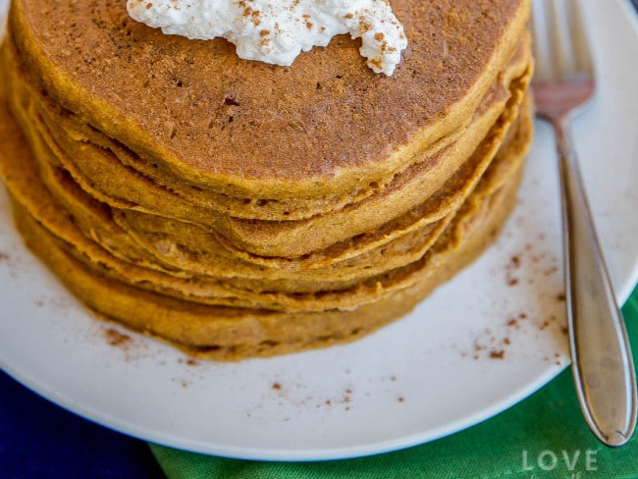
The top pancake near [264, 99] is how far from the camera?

around 0.436 m

